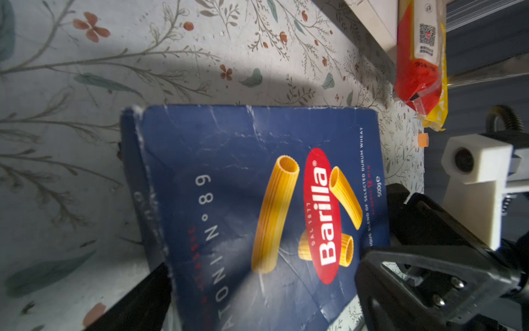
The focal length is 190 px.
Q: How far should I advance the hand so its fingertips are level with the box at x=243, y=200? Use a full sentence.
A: The approach depth from the fingertips to the box at x=243, y=200 is about 1.1 centimeters.
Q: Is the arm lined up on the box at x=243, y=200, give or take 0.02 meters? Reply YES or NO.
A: NO
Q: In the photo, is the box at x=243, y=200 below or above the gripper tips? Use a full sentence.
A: The box at x=243, y=200 appears above the gripper tips in the photo.
